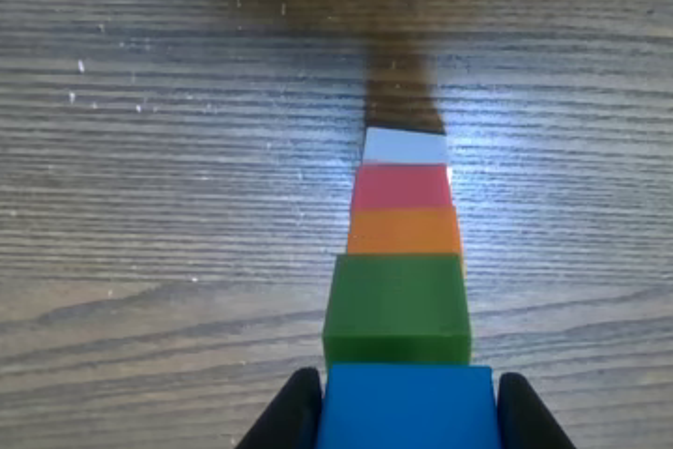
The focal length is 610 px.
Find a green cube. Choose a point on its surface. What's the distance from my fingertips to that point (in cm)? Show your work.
Where the fingertips would meet: at (406, 406), depth ≈ 9.9 cm
Green cube: at (397, 320), depth ≈ 10.9 cm
Forward = object depth - fingertip depth = 10.9 - 9.9 = 1.0 cm
Right of the fingertips ≈ -0.2 cm
Down from the fingertips ≈ -1.2 cm
Straight-line distance = √(forward² + right² + down²) = √(1.0² + (-0.2)² + (-1.2)²) = 1.6 cm
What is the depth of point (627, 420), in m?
0.254
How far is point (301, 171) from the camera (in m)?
0.201
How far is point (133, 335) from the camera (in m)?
0.233
